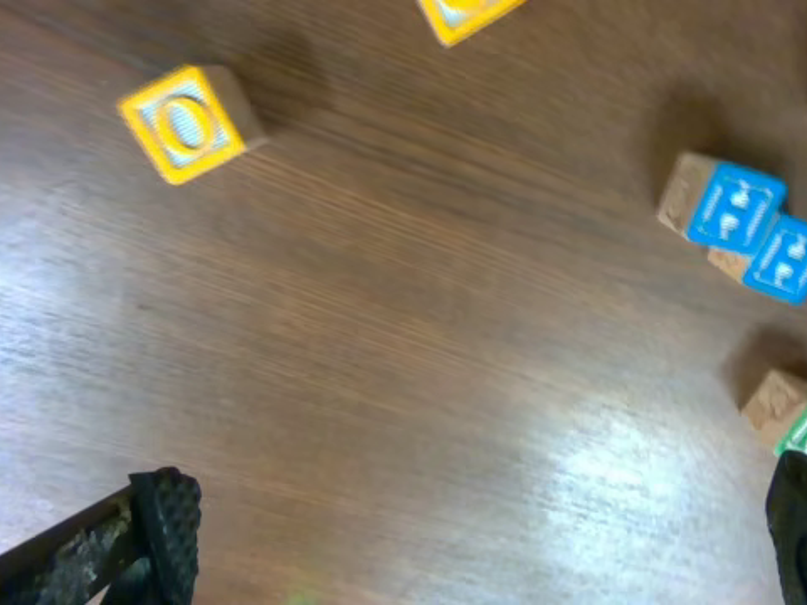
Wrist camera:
**Question:** As the camera sees it, are both 'the gripper isn't right of the blue cube at pixel (743, 195)' and 'the blue cube at pixel (743, 195) isn't left of the gripper' true?
**Answer:** yes

**Question:** If a rail moved the gripper sideways until it reached the yellow cube at pixel (187, 115), would it carry the gripper left or right in the camera image?
**Answer:** left

**Question:** If this image were projected onto a thin screen and watched from in front of the screen, would the blue cube at pixel (743, 195) appear to the left or right of the yellow cube at pixel (187, 115)?
**Answer:** right

